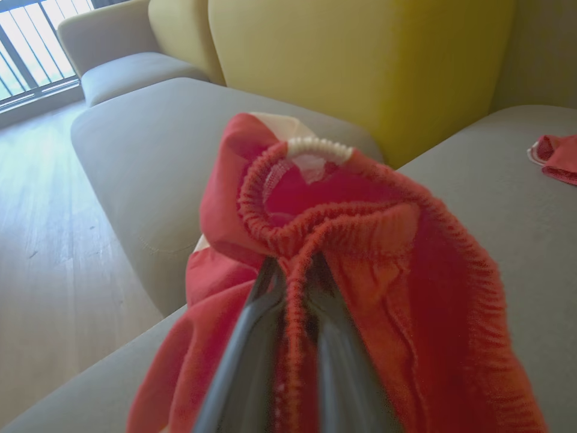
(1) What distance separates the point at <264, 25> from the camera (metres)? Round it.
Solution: approximately 0.95m
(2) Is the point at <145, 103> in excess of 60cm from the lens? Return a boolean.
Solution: true
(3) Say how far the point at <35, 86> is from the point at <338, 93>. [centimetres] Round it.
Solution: approximately 362cm
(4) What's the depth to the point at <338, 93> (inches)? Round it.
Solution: approximately 31in
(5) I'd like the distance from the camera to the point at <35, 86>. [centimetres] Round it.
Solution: approximately 297cm
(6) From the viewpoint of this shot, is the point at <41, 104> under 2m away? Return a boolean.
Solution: false
